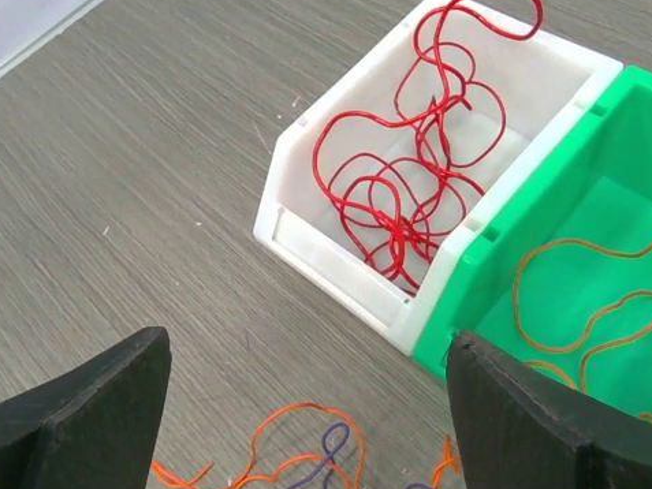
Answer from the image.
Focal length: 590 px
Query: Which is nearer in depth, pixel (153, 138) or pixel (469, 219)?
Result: pixel (469, 219)
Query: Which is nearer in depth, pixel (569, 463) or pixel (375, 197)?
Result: pixel (569, 463)
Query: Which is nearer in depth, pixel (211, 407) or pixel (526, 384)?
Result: pixel (526, 384)
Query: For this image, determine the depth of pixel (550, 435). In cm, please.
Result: 8.5
